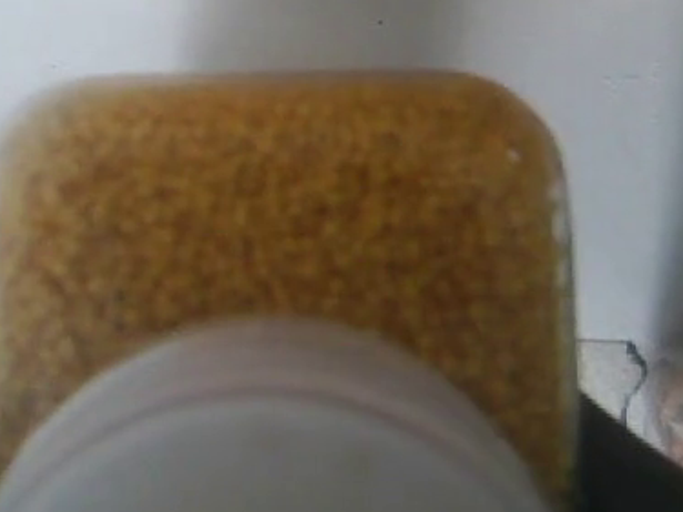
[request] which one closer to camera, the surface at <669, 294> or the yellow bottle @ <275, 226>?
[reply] I'd say the yellow bottle @ <275, 226>.
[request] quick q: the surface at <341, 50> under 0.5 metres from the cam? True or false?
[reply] True
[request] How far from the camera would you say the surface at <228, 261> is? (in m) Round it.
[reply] The surface at <228, 261> sits about 0.08 metres away.
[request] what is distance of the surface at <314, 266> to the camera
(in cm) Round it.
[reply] That's 8 centimetres.
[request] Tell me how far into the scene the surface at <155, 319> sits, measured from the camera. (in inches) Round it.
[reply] Estimated at 3 inches.
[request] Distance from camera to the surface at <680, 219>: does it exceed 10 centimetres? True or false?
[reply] True
